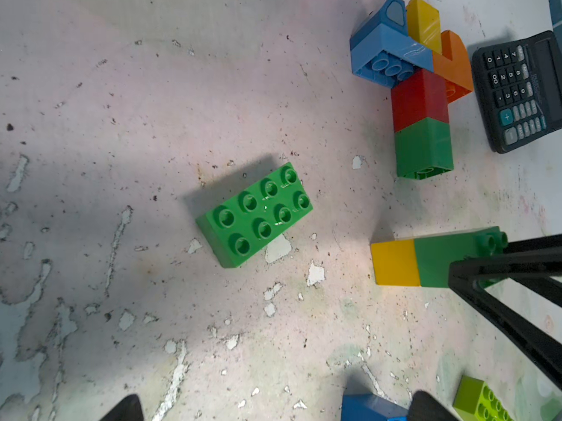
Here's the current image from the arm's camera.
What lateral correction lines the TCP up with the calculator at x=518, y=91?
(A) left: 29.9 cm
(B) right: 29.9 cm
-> (B)
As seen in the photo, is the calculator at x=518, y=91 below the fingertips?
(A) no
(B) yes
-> (A)
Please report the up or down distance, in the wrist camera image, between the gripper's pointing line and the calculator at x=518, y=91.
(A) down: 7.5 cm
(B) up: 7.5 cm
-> (B)
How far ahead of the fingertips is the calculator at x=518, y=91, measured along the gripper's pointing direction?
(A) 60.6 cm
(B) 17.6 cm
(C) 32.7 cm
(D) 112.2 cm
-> (C)
